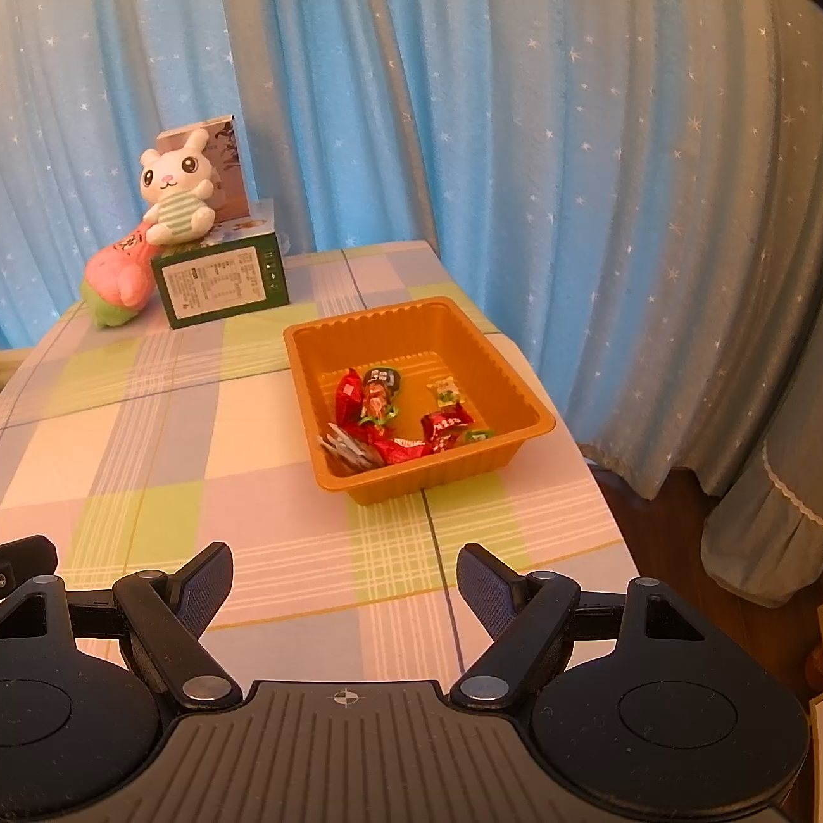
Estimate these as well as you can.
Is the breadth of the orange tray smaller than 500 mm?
Yes
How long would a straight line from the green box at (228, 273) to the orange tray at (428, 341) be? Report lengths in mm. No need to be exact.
329
